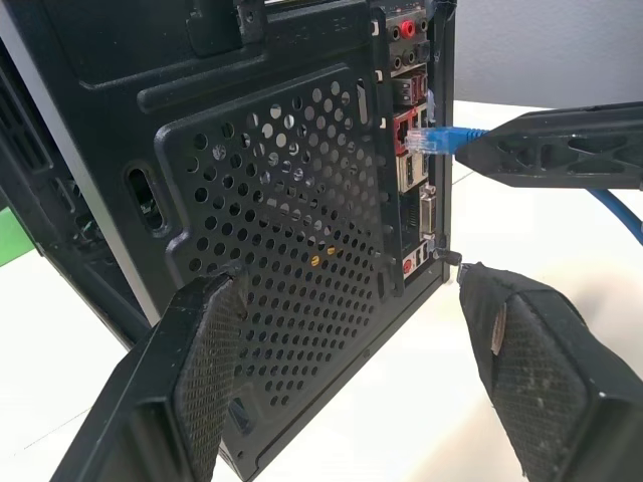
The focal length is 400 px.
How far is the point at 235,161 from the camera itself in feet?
0.436

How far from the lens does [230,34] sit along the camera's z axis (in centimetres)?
11.9

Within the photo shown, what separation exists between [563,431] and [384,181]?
0.146m

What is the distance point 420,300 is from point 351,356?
7.2 centimetres

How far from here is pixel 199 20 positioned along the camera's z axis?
0.112 m

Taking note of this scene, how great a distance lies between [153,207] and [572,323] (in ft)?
0.367

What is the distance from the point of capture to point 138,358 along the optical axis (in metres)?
0.065

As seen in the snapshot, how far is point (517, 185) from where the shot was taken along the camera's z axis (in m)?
0.158

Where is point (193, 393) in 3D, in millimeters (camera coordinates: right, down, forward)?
(-21, 24, 64)

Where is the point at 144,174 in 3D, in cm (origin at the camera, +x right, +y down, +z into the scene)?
(-5.1, -2.0, 11.3)

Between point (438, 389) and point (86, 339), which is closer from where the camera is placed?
point (438, 389)

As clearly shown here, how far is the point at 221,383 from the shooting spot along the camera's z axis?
3.15 inches

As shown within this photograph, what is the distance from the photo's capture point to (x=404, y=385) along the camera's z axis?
21.8 cm

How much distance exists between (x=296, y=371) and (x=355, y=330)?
43mm

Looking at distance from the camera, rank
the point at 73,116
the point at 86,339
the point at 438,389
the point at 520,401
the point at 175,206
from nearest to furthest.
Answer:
the point at 520,401, the point at 73,116, the point at 175,206, the point at 438,389, the point at 86,339

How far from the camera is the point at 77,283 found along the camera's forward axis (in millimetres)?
348

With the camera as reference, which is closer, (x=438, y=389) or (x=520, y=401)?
(x=520, y=401)

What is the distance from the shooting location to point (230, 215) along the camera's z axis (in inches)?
5.35

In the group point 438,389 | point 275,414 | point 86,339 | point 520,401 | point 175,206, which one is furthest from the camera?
point 86,339

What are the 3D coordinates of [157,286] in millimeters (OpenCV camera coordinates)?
(-52, 14, 124)

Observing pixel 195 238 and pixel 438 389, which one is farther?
pixel 438 389

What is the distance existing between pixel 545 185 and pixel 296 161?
9.4cm

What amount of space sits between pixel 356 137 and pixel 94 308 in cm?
25.7
